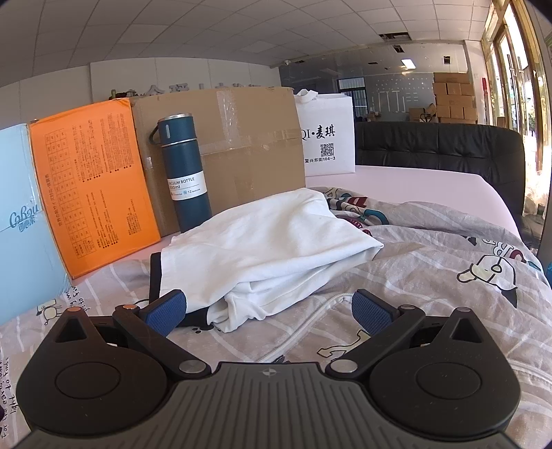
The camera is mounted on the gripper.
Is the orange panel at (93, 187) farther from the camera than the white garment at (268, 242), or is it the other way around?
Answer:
The orange panel
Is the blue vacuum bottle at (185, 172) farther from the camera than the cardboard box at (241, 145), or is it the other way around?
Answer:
The cardboard box
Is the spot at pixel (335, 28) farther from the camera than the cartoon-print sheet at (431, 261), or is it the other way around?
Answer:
The spot at pixel (335, 28)
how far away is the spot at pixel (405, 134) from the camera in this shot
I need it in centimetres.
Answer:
146.2 centimetres
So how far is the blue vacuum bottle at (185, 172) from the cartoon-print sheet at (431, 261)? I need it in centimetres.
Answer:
37.4 centimetres
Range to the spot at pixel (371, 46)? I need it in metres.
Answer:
3.835 metres
